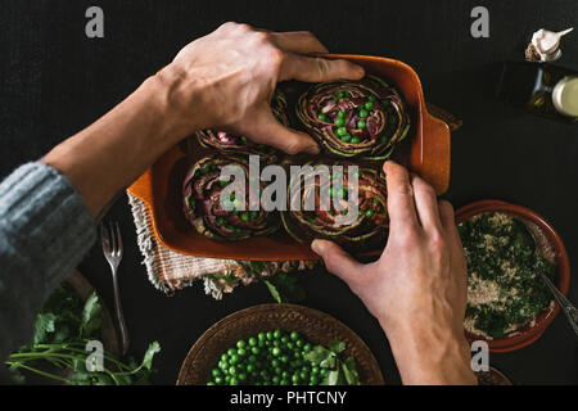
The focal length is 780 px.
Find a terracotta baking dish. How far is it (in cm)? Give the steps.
Pixel: (280, 244)
Edges: (154, 231), (442, 121)
Size in pixels = √((442 - 154)² + (231 - 121)²) = 308 px
True size ≈ 34.8 cm
Depth = focal length × true size / size in pixels = 780 × 34.8 / 308 = 88.1 cm
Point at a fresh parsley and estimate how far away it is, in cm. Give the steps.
Pixel: (71, 344)
Edges: (34, 334), (153, 370)
Size in pixels = √((153 - 34)² + (370 - 334)²) = 124 px
True size ≈ 15.8 cm
Depth = focal length × true size / size in pixels = 780 × 15.8 / 124 = 99.4 cm
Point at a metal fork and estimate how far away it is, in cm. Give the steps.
Pixel: (113, 261)
Edges: (109, 222), (125, 353)
Size in pixels = √((125 - 109)² + (353 - 222)²) = 132 px
True size ≈ 16.8 cm
Depth = focal length × true size / size in pixels = 780 × 16.8 / 132 = 99.3 cm
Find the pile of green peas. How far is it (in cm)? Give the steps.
Pixel: (267, 362)
Edges: (212, 370), (325, 369)
Size in pixels = √((325 - 212)² + (370 - 369)²) = 113 px
True size ≈ 14.7 cm
Depth = focal length × true size / size in pixels = 780 × 14.7 / 113 = 101.5 cm
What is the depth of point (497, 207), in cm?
95.4
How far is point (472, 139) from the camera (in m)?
0.986
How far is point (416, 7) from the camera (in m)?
0.984
